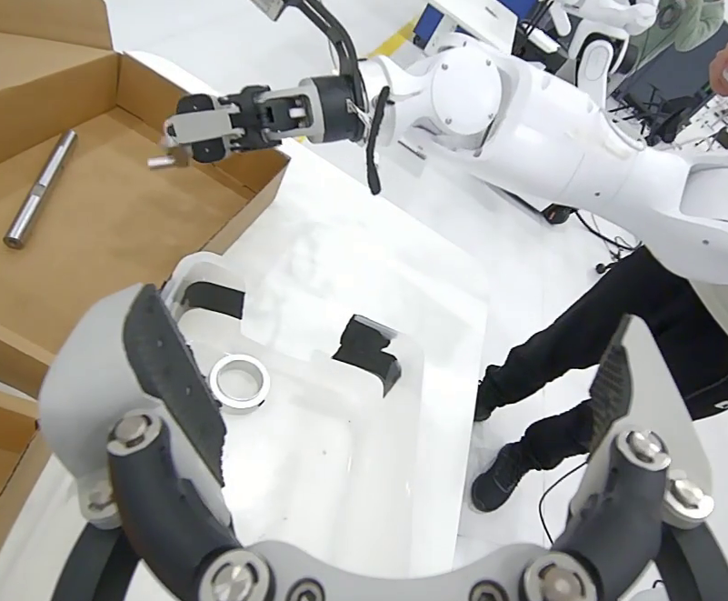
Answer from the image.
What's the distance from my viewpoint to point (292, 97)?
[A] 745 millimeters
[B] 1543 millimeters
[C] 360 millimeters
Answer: C
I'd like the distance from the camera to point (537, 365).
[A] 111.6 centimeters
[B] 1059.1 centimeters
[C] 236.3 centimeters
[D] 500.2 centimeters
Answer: A
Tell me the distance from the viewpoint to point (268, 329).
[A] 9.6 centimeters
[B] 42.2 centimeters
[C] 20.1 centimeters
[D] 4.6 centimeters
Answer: B
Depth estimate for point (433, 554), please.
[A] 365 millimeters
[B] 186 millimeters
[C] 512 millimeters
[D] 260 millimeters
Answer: A
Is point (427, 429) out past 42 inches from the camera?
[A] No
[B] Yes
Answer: A
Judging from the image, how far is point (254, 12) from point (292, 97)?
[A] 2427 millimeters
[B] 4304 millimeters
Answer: A
